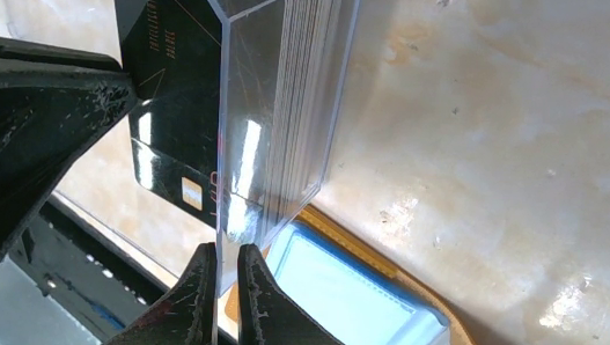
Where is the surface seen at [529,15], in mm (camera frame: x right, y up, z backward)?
(52, 37, -125)

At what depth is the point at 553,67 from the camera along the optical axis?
12.8cm

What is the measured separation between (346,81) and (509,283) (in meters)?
0.083

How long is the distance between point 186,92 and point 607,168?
109 millimetres

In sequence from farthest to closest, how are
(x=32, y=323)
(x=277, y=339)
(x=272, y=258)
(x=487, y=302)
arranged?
1. (x=32, y=323)
2. (x=272, y=258)
3. (x=487, y=302)
4. (x=277, y=339)

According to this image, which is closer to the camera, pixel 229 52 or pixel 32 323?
pixel 229 52

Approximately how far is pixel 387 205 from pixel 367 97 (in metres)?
0.040

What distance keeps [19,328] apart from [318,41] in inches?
24.57

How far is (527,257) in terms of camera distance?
0.521ft

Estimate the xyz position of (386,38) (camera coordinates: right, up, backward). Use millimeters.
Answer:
(22, 38, -147)

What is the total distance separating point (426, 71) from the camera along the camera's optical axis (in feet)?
0.478

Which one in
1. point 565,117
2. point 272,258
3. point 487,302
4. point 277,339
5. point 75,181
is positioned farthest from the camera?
point 75,181

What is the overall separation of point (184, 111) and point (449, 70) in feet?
0.242

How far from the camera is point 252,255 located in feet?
0.417

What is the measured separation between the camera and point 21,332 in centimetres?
59.5

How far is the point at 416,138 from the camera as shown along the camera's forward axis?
0.158m

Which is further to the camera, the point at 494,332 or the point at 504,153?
the point at 494,332

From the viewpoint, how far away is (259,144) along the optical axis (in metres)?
0.130

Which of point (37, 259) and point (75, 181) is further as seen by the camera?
point (37, 259)

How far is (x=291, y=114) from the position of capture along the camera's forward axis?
139mm

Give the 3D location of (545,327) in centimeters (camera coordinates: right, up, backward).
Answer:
(7.6, -5.0, -16.8)

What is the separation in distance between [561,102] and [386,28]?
49 mm

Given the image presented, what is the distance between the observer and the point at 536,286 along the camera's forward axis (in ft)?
0.534
